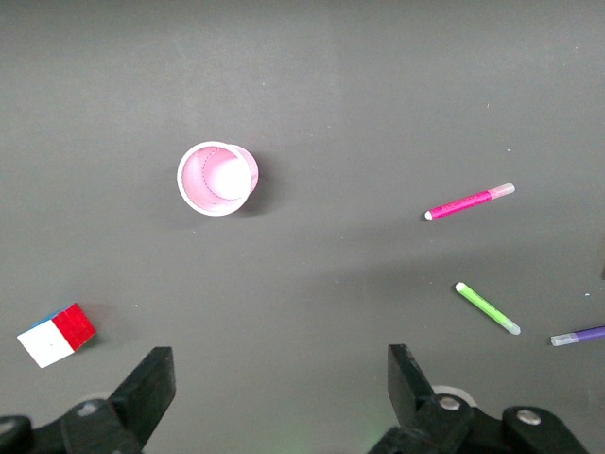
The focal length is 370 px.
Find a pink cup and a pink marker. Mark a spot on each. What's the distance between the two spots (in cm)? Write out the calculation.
Pink cup: at (217, 175), depth: about 53.5 cm
Pink marker: at (505, 189), depth: about 53.9 cm
Offset in the image plane: about 42.4 cm
Depth offset = 53.9 - 53.5 = 0.4 cm
Distance = sqrt(offset in the image plane^2 + depth offset^2) = sqrt(42.4^2 + 0.4^2) = 42.4 cm
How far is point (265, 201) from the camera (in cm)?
54.6
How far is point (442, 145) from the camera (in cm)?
52.6
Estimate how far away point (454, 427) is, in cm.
9.5
